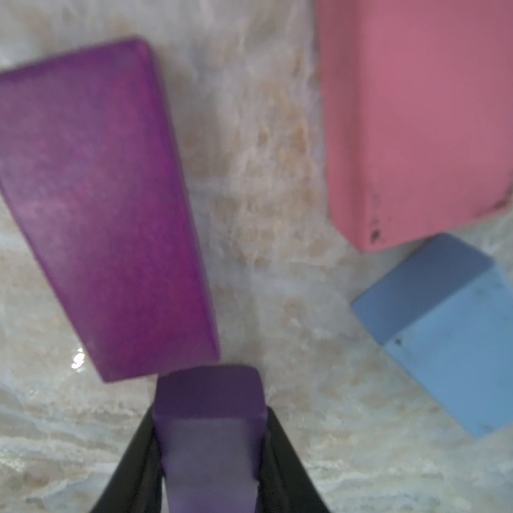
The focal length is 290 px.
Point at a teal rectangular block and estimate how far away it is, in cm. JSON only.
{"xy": [443, 314], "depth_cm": 6.5}
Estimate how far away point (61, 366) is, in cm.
8.5
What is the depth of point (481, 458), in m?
0.128
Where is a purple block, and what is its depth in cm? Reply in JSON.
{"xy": [210, 401], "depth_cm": 7.6}
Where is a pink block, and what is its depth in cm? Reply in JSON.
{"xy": [432, 68], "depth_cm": 4.4}
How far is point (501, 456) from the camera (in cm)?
12.9
